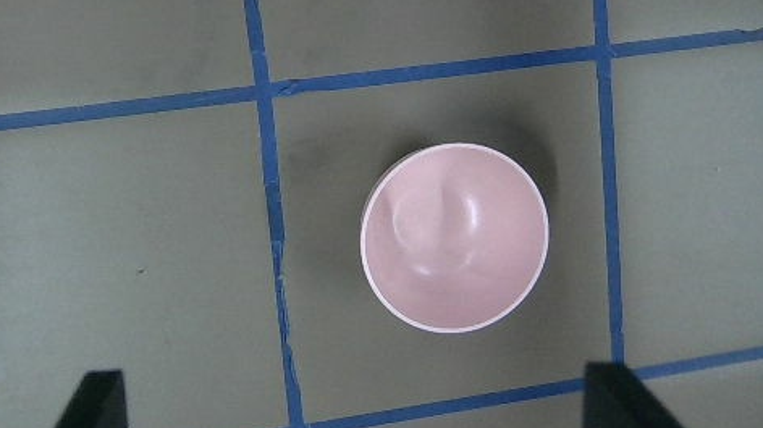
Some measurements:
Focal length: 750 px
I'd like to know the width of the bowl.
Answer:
118 mm, roughly.
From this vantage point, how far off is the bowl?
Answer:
Roughly 512 mm from the viewpoint.
